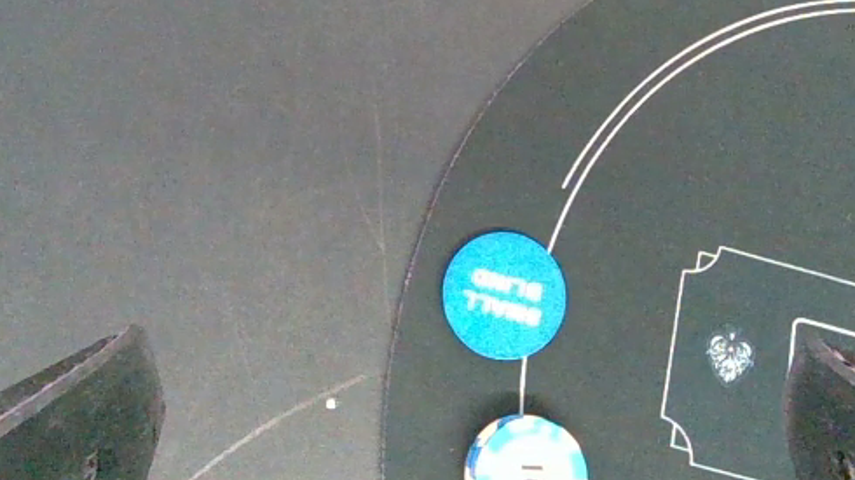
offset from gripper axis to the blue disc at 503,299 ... right 0.010 metres; down 0.098 metres
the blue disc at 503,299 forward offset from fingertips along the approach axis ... 0.140 metres
